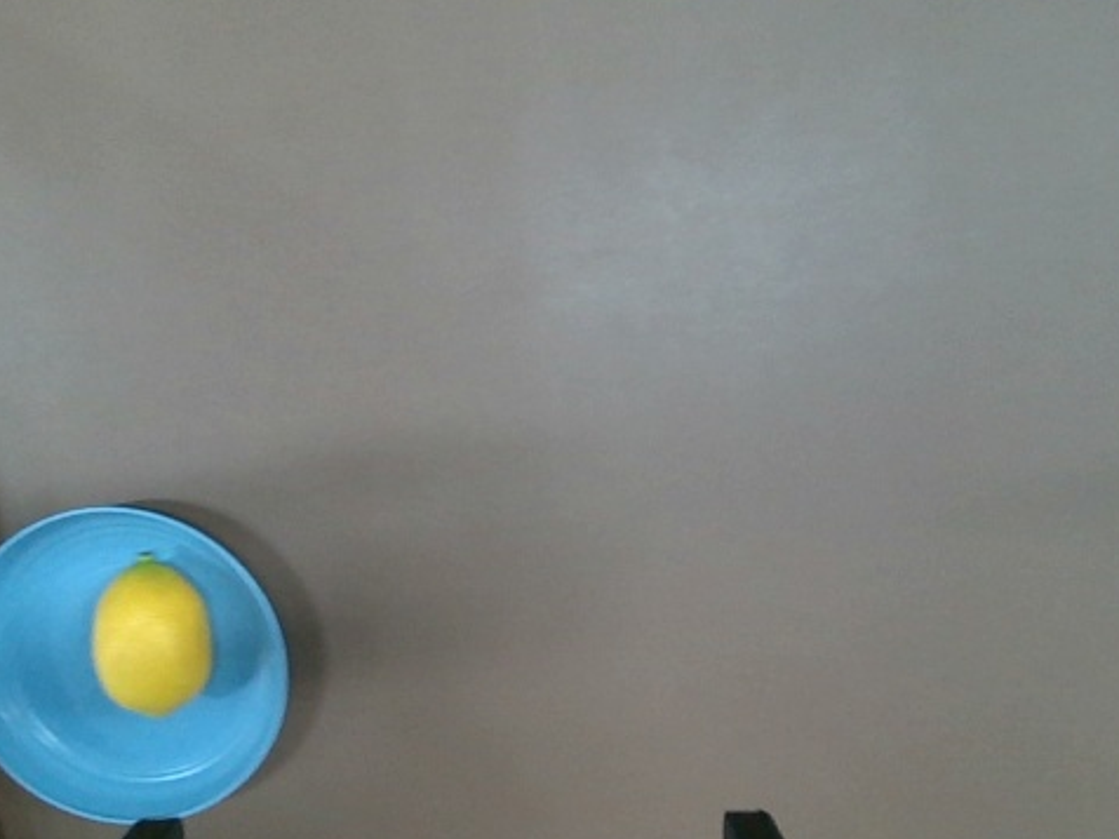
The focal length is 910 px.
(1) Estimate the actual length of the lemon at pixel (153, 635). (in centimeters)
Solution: 8.7 cm
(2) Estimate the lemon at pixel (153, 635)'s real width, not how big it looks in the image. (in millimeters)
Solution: 61 mm
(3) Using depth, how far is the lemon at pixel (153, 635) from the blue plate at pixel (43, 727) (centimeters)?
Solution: 12.7 cm
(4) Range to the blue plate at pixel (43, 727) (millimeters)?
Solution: 548 mm
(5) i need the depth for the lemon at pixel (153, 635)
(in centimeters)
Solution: 48.9 cm
